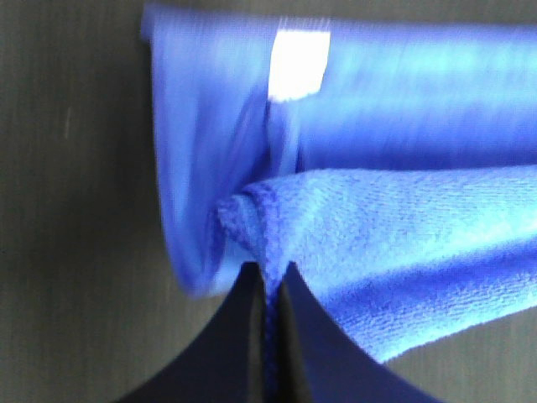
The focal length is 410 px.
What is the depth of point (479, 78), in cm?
21.9
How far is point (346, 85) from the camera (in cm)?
19.7
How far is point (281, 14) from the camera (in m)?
0.19
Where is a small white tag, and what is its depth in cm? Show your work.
Location: (299, 65)
Edge pixels: (295, 99), (302, 30)
Span in the image = √((302 - 295)² + (99 - 30)²) = 69 px
Physical span ≈ 3.1 cm
Depth = focal length · physical span / span in the image = 410 · 3.1 / 69 = 18.4 cm
